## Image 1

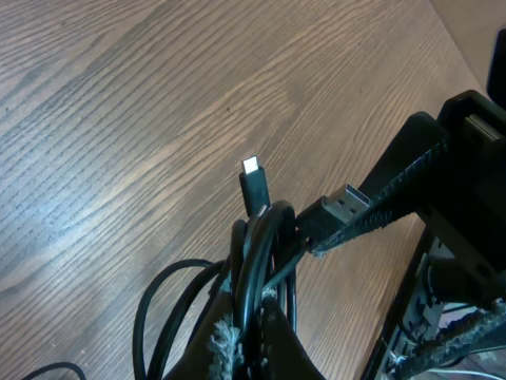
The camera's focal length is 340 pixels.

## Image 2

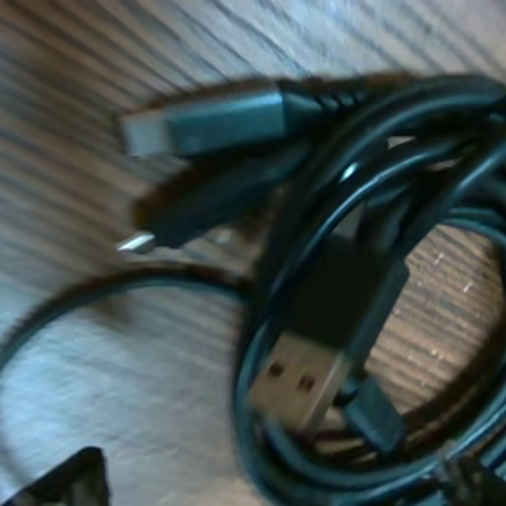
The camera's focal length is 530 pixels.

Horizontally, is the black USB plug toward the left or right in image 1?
right
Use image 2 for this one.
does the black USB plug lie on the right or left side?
right
